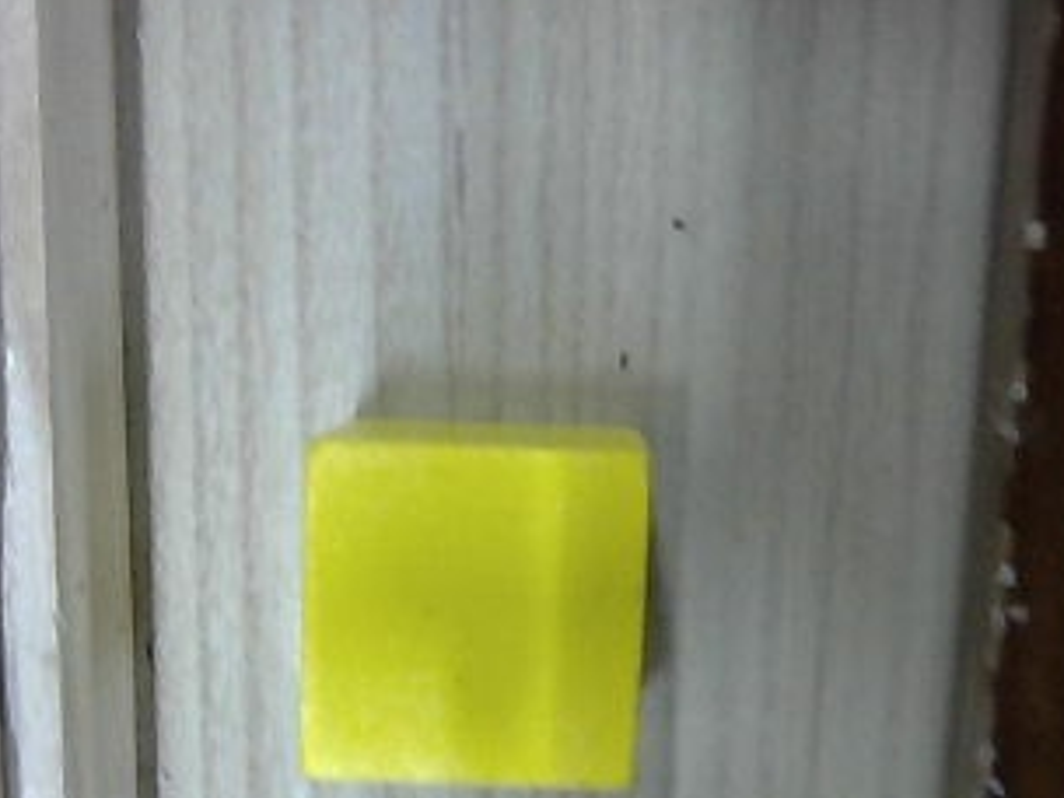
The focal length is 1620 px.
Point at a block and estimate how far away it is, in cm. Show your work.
Location: (477, 607)
Edge pixels: (303, 599), (653, 610)
Apparent size = sqrt((653 - 303)**2 + (610 - 599)**2) = 350 px
True size ~ 5.0 cm
Depth = focal length * true size / apparent size = 1620 * 5.0 / 350 = 23.1 cm
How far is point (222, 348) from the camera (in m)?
0.273
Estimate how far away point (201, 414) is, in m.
0.275
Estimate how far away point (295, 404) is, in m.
0.275
